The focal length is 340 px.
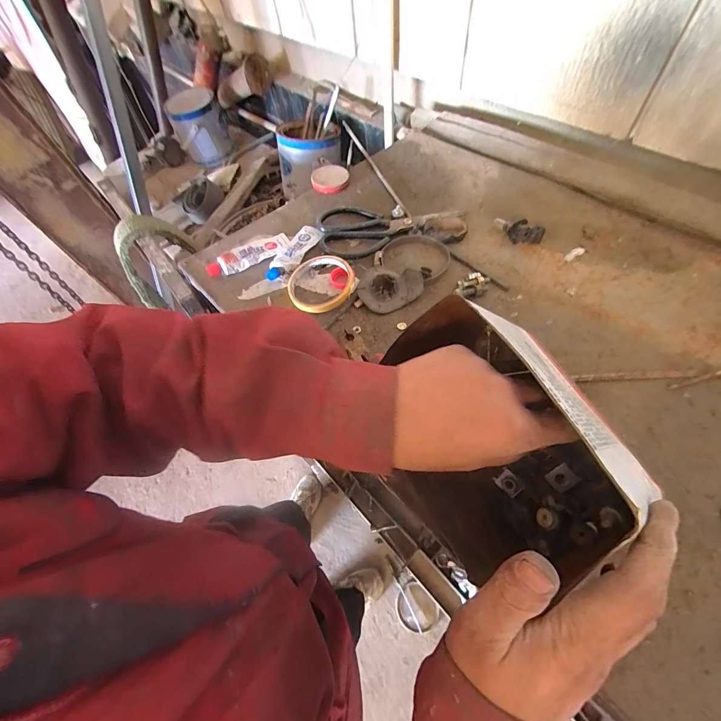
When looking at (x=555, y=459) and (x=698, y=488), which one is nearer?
(x=555, y=459)

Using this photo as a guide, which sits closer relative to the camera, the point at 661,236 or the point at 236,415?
the point at 236,415

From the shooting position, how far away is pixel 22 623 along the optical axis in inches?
6.10

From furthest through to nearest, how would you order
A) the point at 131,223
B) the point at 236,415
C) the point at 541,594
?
1. the point at 131,223
2. the point at 236,415
3. the point at 541,594

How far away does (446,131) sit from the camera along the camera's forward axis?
2.118ft

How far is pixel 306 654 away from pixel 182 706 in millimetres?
153

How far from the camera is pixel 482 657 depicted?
16.7cm

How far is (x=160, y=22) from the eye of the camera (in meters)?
1.36

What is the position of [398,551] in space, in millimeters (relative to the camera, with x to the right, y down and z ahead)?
(129, 637, 1125)

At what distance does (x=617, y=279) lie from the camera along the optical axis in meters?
0.42

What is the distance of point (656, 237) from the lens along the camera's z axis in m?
0.45

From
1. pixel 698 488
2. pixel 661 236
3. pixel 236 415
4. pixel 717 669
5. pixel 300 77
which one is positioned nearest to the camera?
pixel 236 415

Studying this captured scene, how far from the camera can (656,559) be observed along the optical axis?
0.16 meters

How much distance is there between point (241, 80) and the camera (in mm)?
1026

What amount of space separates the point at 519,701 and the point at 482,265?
417 mm

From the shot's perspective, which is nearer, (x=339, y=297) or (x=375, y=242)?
(x=339, y=297)

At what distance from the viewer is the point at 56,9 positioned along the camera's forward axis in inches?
48.35

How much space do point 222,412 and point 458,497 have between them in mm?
203

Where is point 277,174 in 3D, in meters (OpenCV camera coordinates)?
(-0.253, -0.565, 1.021)

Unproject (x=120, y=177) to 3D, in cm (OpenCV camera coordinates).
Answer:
(-83.7, -64.0, 117.6)

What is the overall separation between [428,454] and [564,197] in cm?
51.1

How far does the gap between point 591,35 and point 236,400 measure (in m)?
0.61

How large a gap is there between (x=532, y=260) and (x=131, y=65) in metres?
2.29
